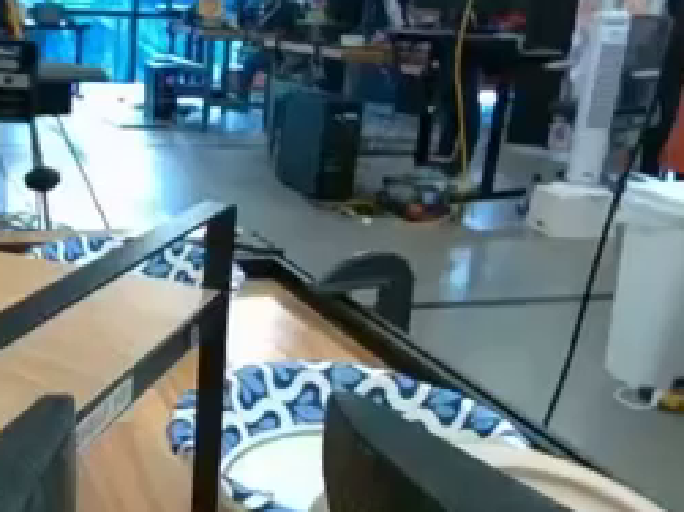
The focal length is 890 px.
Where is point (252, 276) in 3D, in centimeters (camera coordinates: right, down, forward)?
(-8.7, 1.9, 83.6)

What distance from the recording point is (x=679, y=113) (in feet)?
16.078

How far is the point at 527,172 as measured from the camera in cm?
529.2

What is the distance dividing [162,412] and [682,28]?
14.926 feet

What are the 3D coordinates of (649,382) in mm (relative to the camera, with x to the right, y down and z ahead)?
(899, 387, 2963)

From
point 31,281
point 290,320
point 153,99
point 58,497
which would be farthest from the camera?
point 153,99

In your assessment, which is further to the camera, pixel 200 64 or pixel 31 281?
pixel 200 64

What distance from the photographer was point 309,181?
4878 millimetres

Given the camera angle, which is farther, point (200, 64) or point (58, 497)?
point (200, 64)

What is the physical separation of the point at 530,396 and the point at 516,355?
0.347 m

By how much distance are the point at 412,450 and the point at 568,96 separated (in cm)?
507.1

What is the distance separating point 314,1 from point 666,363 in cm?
320.6

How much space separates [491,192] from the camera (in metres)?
5.056

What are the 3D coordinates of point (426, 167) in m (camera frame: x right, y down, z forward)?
(0.436, -0.497, 5.258)

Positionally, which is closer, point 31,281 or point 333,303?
point 31,281

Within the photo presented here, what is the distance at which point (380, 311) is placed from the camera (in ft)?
2.575

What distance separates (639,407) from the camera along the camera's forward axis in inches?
114.05

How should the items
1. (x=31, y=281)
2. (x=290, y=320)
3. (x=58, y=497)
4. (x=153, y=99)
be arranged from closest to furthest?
(x=58, y=497)
(x=31, y=281)
(x=290, y=320)
(x=153, y=99)

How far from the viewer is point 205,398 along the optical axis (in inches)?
12.72

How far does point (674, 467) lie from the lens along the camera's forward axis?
2.533m

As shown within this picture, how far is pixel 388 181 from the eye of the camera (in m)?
4.970

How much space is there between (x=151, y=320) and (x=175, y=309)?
0.013 meters

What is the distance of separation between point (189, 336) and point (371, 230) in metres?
4.200
